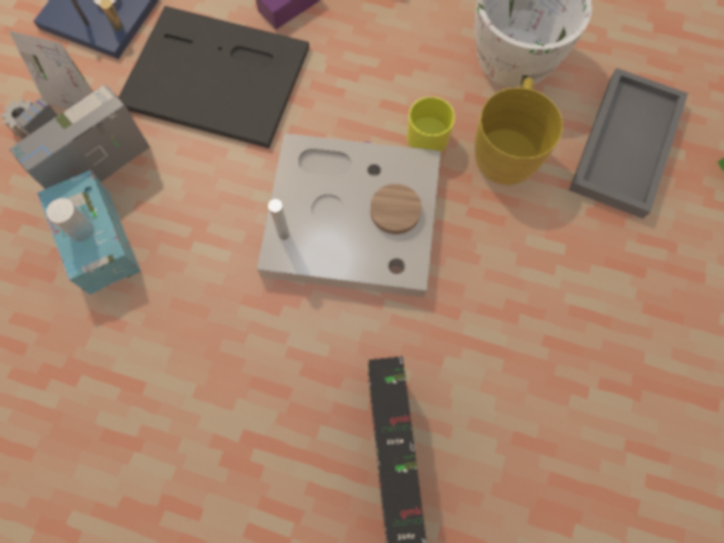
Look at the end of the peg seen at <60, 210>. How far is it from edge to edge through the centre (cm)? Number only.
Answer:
2
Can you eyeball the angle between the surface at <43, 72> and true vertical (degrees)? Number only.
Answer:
13
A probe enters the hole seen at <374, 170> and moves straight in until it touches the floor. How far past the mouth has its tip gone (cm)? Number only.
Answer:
2
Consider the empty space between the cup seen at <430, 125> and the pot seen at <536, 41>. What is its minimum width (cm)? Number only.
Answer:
7
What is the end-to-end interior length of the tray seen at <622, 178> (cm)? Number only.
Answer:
14
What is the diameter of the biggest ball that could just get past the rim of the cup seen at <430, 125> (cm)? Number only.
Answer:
4
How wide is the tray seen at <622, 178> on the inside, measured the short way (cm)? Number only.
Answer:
7
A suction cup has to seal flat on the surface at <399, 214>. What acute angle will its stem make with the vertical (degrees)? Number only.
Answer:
0
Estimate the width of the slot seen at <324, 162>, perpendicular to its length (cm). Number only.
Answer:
3
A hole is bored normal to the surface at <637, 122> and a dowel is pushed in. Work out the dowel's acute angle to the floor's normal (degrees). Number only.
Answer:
0
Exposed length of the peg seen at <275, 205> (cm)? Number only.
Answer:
7
